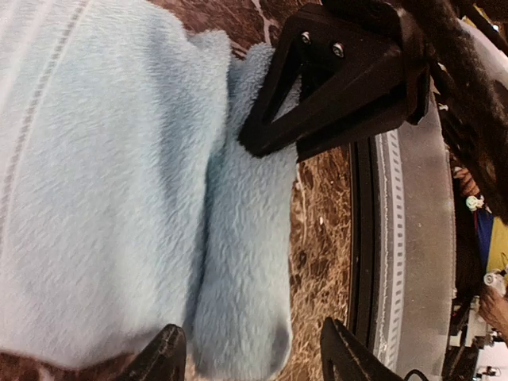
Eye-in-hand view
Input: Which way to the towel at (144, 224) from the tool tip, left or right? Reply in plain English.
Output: That's left.
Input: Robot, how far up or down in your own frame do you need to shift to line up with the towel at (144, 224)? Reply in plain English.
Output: The towel at (144, 224) is 33 mm up.
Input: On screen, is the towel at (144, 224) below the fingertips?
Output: No.
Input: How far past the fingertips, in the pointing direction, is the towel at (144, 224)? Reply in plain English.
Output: 26 mm.
